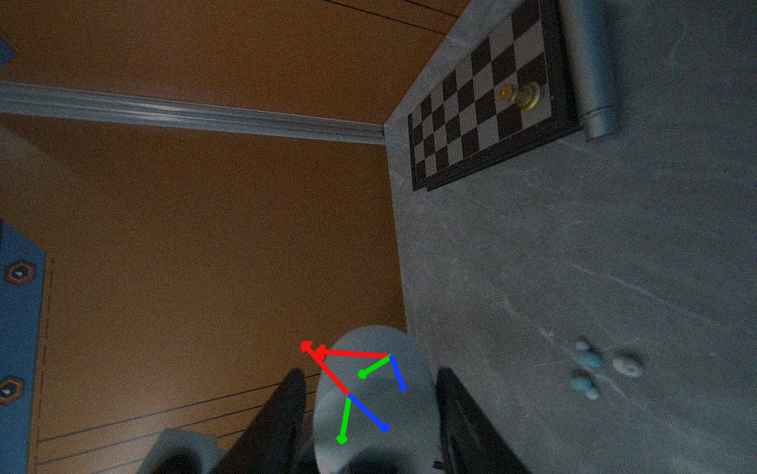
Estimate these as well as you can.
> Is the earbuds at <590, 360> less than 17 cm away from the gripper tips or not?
No
